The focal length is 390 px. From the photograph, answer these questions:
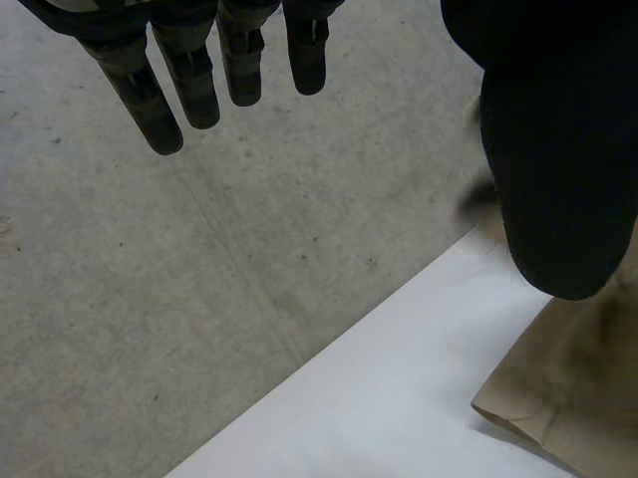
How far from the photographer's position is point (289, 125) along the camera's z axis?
0.71 m

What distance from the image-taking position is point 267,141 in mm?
687

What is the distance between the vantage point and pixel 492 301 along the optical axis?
48.9 cm

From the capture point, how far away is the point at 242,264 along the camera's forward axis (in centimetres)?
64.1

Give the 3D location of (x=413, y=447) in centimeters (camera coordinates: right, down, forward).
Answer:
(7.9, 17.4, 33.0)

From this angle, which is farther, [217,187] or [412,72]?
[412,72]

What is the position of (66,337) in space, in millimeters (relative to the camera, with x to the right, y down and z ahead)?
(-347, 130, 530)

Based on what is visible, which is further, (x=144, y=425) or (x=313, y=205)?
(x=313, y=205)

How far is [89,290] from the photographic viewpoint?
0.55 metres

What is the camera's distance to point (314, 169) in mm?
717

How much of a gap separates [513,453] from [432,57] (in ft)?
2.73

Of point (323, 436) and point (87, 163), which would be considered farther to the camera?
point (87, 163)

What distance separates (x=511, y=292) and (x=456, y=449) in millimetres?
245

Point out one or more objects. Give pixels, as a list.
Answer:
- shorts (569, 388)

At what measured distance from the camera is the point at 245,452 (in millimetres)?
483

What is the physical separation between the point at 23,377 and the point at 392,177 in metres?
0.67

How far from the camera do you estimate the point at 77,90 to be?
1.889 ft

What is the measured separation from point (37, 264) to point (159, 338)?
19.1 cm
